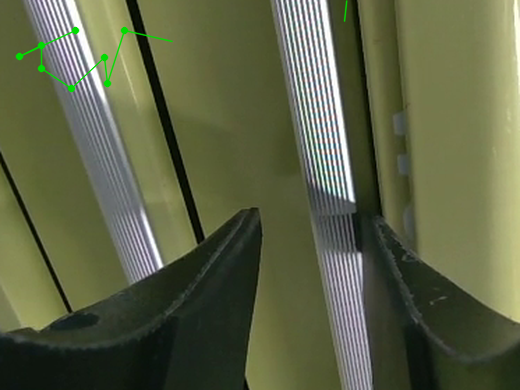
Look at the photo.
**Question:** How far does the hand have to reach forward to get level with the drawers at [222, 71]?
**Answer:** 1.5 cm.

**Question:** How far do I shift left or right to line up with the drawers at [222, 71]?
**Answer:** Left 2.0 cm.

